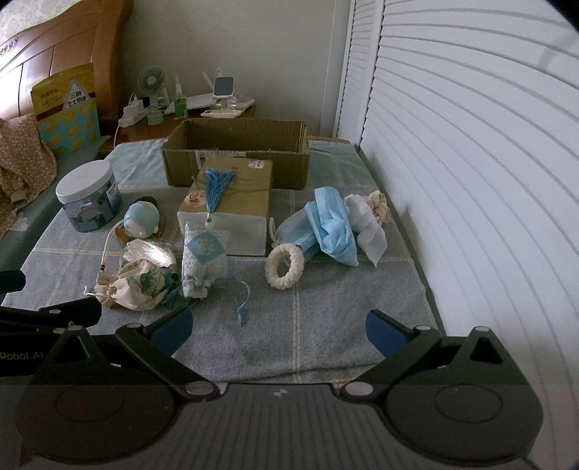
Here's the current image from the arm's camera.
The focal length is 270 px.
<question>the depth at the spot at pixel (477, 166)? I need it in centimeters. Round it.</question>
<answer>20 cm</answer>
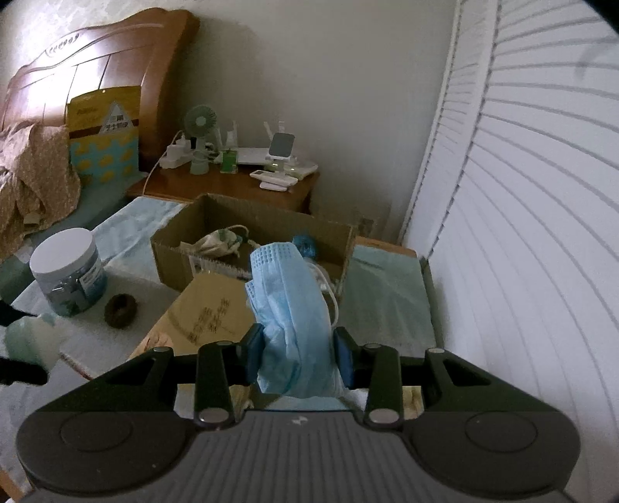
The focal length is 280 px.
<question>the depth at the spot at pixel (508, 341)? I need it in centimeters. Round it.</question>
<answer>19 cm</answer>
